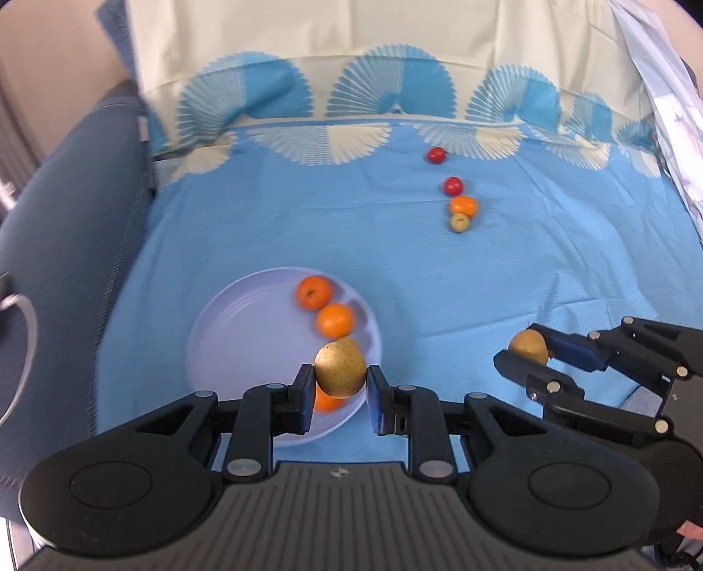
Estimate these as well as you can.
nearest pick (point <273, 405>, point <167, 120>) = point <273, 405>
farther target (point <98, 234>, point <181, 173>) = point <181, 173>
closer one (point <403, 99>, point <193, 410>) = point <193, 410>
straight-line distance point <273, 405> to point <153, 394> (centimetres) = 26.7
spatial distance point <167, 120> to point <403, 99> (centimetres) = 44.3
